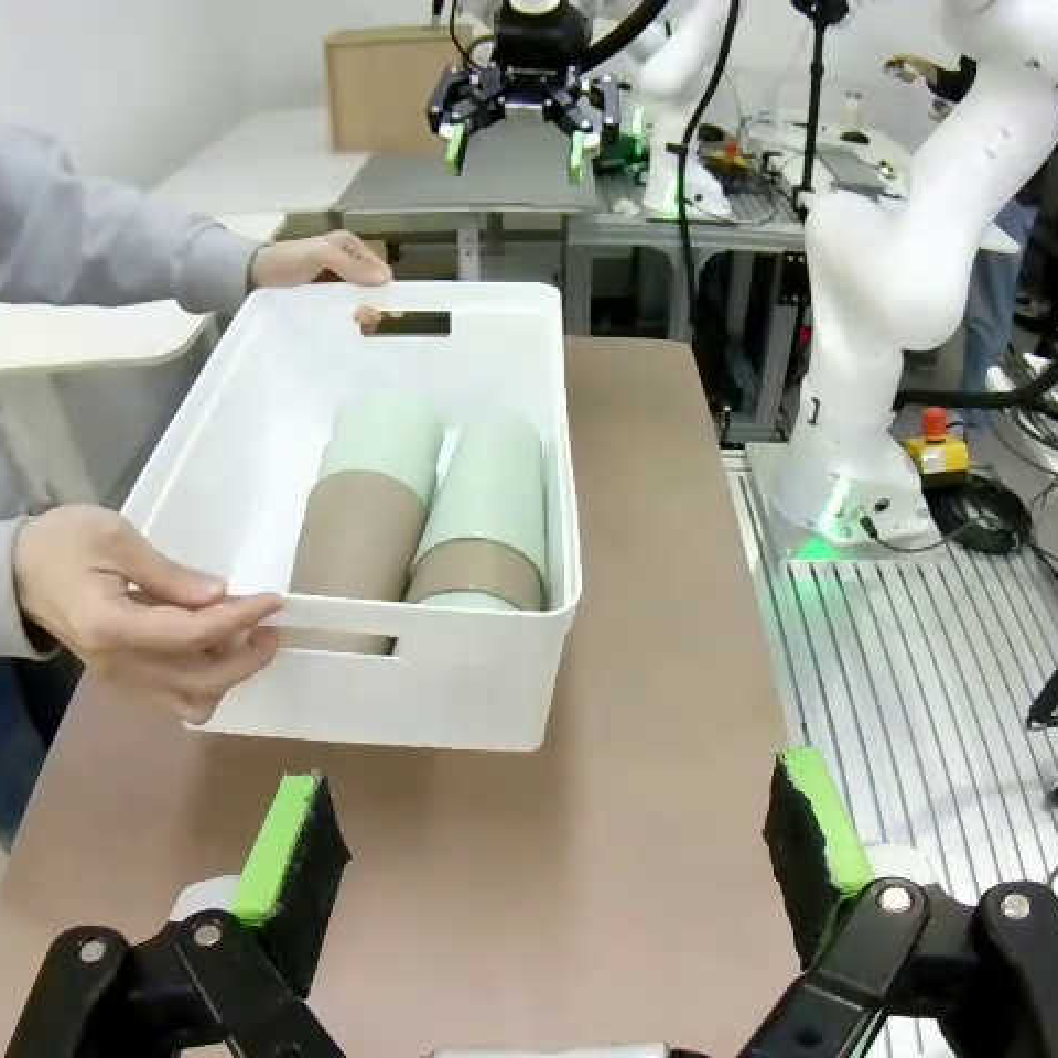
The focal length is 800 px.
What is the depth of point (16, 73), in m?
1.57
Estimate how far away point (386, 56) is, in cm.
198.5
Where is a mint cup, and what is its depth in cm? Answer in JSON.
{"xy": [492, 497], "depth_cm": 50.3}
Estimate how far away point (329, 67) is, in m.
2.01
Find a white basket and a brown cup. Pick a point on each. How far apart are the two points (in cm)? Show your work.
White basket: at (228, 483), depth ≈ 54.1 cm
Brown cup: at (486, 567), depth ≈ 45.0 cm
Difference across the image ≈ 18.7 cm
Depth difference = 54.1 - 45.0 = 9.1 cm
Straight-line distance = sqrt(difference across the image^2 + depth difference^2) = sqrt(18.7^2 + 9.1^2) = 20.8 cm
